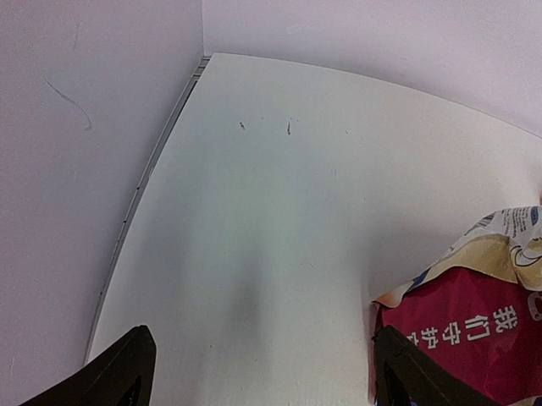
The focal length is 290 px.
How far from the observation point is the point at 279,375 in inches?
8.66

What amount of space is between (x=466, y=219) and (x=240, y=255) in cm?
30.1

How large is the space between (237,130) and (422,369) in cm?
35.3

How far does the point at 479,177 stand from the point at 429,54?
0.809ft

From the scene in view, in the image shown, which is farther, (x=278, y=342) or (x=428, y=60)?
(x=428, y=60)

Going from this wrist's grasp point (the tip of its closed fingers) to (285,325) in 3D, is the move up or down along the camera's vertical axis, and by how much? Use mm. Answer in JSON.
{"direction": "down", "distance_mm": 64}

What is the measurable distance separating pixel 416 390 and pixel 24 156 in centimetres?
23.7

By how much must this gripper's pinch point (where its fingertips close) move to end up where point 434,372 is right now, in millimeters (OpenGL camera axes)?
(47, 5, 34)

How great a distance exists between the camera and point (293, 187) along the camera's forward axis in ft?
1.086

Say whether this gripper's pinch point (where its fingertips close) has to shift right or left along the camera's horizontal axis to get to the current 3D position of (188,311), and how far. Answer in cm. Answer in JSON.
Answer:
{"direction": "left", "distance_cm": 6.9}

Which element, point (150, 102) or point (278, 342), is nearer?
point (278, 342)

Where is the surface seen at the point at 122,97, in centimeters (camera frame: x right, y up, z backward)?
(-14.5, 10.4, -26.0)

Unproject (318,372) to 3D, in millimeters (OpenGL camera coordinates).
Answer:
(49, -156, -222)

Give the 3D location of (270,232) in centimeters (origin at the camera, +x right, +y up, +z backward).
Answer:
(0.8, -3.5, -29.9)

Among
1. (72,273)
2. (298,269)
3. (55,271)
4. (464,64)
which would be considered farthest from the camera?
(464,64)

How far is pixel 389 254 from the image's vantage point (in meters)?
0.290

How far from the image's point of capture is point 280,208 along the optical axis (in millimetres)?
315

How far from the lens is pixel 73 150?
0.201 metres

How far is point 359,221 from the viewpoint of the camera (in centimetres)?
31.1

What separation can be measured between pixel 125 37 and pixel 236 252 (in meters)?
0.247

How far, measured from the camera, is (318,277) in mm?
273

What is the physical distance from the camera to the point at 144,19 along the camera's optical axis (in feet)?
0.847

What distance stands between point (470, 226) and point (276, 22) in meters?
0.447

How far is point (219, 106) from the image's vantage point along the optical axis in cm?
40.5

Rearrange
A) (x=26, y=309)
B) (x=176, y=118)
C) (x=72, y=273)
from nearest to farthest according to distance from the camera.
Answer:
(x=26, y=309) < (x=72, y=273) < (x=176, y=118)

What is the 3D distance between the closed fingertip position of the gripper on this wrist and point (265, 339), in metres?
0.163

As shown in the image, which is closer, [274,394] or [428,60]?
[274,394]
